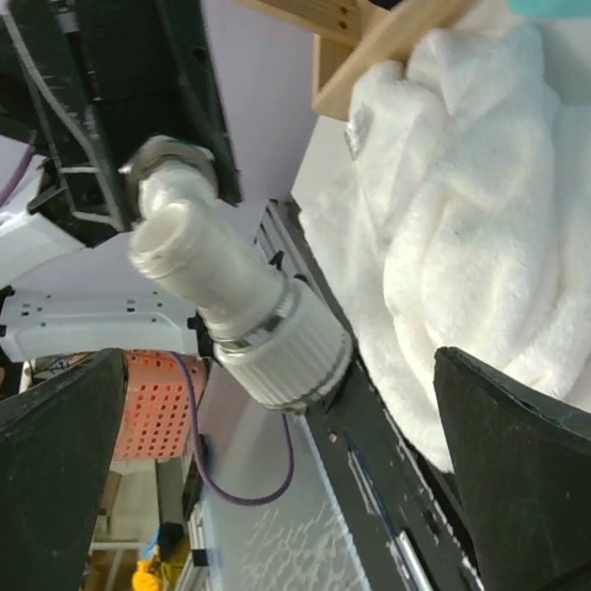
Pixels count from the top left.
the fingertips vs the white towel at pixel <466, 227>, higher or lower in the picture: Lower.
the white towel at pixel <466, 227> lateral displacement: Right by 10.5 cm.
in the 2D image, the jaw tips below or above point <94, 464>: Above.
